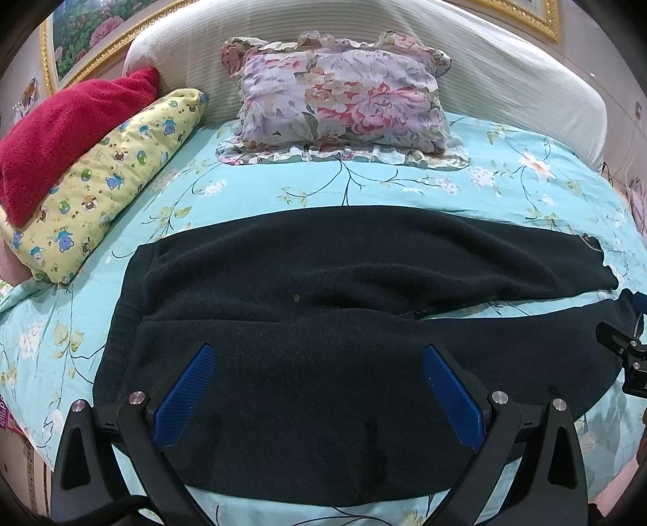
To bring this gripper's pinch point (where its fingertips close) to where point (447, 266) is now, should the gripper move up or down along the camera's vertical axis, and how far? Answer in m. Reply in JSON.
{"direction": "up", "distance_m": 0.040}

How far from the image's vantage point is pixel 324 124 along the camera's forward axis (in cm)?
36.0

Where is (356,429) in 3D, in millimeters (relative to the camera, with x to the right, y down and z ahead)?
(26, 110, 148)

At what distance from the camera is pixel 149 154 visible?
0.359 metres

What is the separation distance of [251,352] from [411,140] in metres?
0.402

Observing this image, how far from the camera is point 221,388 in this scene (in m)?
0.166

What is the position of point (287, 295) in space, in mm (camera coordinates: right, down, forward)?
(-28, 21, 222)

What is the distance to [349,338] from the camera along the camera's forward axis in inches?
7.21

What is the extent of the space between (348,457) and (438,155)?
458 millimetres

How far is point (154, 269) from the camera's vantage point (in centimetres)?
23.0

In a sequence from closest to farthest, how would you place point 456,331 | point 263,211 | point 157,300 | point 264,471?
1. point 264,471
2. point 456,331
3. point 157,300
4. point 263,211

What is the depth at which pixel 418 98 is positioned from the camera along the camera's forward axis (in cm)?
33.0

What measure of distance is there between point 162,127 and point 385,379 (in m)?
0.551

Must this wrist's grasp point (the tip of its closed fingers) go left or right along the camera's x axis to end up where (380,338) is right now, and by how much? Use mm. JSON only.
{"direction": "right", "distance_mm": 47}

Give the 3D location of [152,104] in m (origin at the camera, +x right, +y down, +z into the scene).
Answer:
(-0.378, -0.381, 0.374)

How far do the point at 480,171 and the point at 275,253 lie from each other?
387 mm

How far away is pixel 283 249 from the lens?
0.250 metres

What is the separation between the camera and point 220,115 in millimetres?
465

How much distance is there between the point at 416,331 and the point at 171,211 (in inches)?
14.49

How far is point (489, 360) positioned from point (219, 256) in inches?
10.63

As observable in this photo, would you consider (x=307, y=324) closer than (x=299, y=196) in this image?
Yes

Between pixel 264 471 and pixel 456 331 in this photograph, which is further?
pixel 456 331

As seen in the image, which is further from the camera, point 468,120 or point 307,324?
point 468,120

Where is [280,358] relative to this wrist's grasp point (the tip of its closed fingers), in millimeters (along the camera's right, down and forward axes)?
(-28, 30, 48)

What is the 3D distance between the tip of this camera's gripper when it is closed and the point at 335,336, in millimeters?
58

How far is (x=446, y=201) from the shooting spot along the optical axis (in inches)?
12.06

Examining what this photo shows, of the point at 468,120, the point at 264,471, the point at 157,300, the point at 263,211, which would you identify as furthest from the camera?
the point at 468,120
